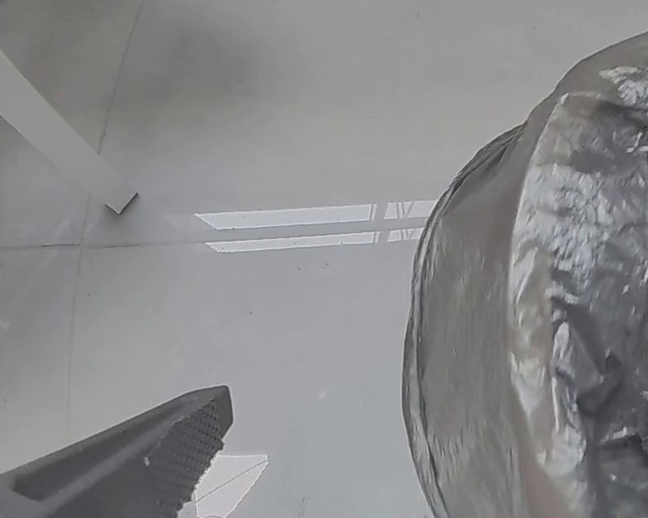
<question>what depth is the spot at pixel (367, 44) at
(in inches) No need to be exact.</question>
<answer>about 16 inches</answer>
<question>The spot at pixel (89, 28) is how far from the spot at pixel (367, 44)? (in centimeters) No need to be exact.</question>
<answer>about 34 centimeters</answer>
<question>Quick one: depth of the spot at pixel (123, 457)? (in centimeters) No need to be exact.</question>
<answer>about 7 centimeters</answer>
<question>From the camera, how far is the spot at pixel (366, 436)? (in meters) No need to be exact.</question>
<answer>about 0.31 meters</answer>
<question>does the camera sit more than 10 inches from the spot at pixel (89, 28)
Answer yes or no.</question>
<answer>yes</answer>
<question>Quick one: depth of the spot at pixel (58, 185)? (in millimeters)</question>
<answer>about 391 millimeters</answer>
